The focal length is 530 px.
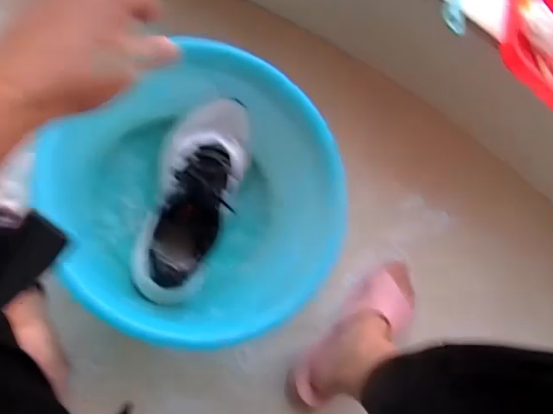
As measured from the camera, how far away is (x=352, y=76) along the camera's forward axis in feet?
2.937

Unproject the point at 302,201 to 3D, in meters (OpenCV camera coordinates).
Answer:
(0.035, -0.007, 0.700)

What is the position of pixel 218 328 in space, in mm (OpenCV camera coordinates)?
(-66, 142, 609)

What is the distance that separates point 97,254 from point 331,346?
33.3 cm

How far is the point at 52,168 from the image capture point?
0.572 m

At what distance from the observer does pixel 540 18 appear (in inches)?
26.92

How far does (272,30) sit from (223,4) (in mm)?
92

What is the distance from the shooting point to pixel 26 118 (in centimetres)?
20.3

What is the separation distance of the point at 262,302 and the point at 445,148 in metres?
0.497

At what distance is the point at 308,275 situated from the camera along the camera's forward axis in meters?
0.643

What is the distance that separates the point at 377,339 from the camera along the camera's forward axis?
2.117 feet

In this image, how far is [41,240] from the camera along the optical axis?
0.218 meters

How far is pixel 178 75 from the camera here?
66.6 centimetres

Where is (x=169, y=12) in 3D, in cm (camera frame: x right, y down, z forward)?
(-16.3, -33.5, 85.3)

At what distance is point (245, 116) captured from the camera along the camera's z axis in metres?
0.694
